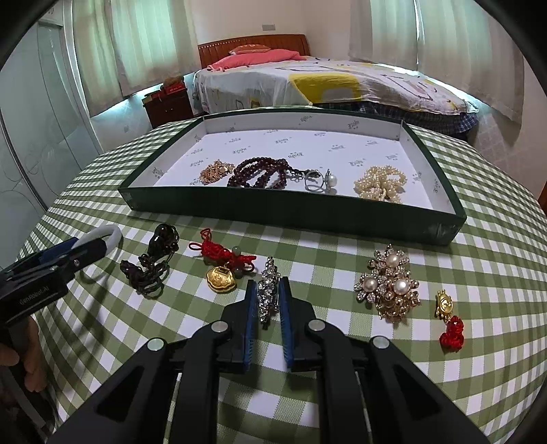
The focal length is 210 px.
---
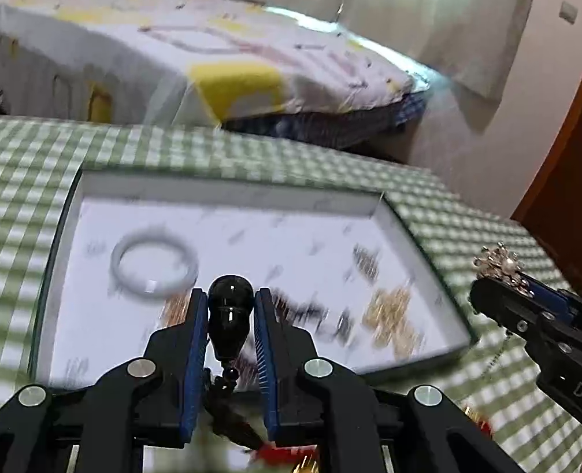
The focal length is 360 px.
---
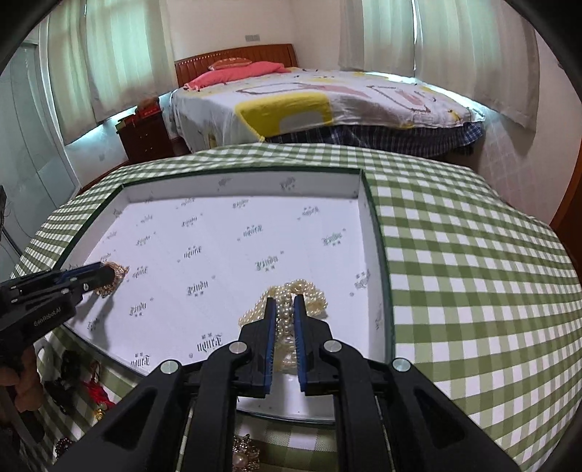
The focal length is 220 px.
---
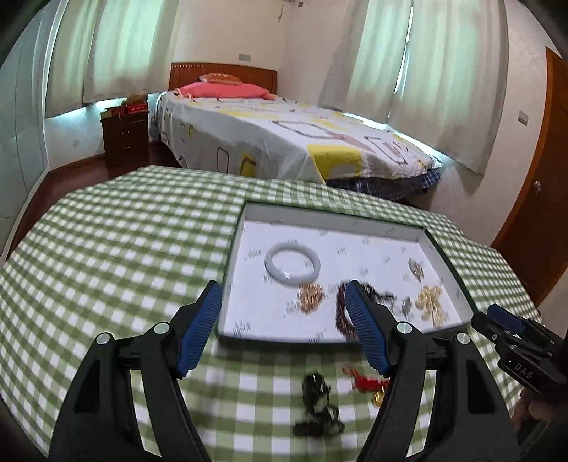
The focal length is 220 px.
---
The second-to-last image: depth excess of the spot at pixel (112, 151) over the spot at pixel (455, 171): 54 inches
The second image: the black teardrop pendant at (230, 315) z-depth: 5 inches
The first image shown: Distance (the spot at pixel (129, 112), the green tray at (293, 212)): 102 inches
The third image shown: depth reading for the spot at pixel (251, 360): 3 inches
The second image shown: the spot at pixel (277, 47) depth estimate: 34 inches
